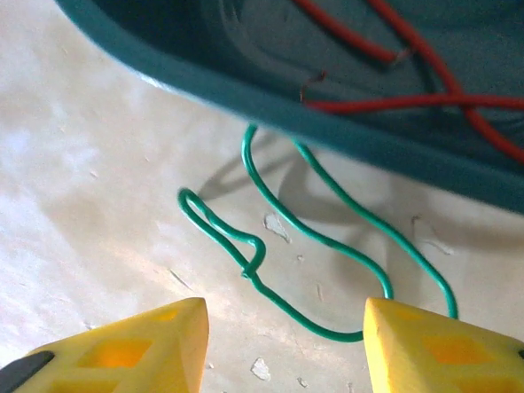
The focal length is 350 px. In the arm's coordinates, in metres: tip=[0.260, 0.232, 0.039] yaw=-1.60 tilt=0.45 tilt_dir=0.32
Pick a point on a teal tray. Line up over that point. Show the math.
Teal tray: pixel (222, 82)
Spot straight below the gripper: (299, 279)
Offset right in the picture ≈ -0.006 m
Offset up in the picture ≈ 0.053 m
Picture right, in the arm's axes = (cos(yaw), sin(yaw)) = (cos(-1.60), sin(-1.60)) = (-0.029, -1.000)
Picture up, in the arm's axes = (-sin(yaw), cos(yaw)) = (1.000, -0.029)
Move = offset right · picture right + offset up · picture up = -0.006 · (-0.029, -1.000) + 0.053 · (1.000, -0.029) = (0.053, 0.004) m
New position = tip + move = (0.260, 0.232) + (0.053, 0.004) = (0.313, 0.236) m
Distance to move = √(0.053² + 0.004²) = 0.053 m
Lined up before moving (within 0.02 m)? 0.053 ≥ 0.02, so no
